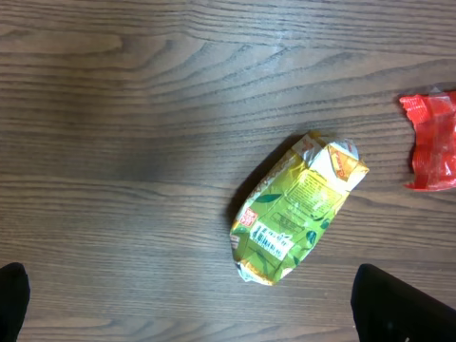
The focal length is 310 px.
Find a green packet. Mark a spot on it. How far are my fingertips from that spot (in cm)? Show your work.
Where the fingertips would meet: pixel (182, 281), depth ≈ 9.5 cm
Green packet: pixel (293, 204), depth ≈ 24.5 cm
Ahead = object depth - fingertip depth = 24.5 - 9.5 = 15.0 cm
Right of the fingertips ≈ 8.6 cm
Down from the fingertips ≈ -0.8 cm
Straight-line distance = √(ahead² + right² + down²) = √(15.0² + 8.6² + (-0.8)²) = 17.3 cm
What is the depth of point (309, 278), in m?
0.322
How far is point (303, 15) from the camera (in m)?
0.240
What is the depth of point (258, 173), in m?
0.283
